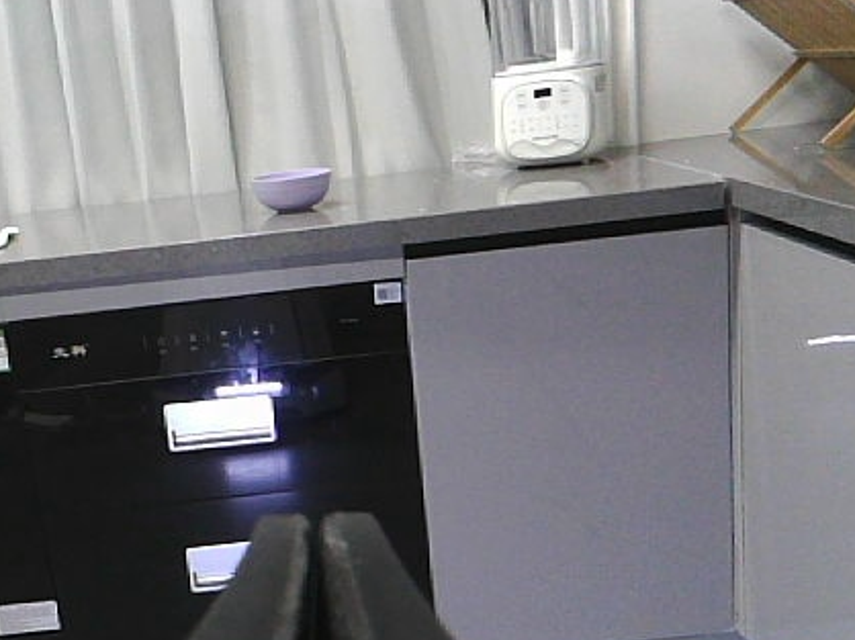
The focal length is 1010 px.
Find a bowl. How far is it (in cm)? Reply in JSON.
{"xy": [291, 189], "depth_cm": 157.8}
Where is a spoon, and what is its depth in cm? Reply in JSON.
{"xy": [5, 238], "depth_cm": 165.6}
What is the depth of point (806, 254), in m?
1.205
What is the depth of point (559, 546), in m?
1.528
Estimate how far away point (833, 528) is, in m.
1.217
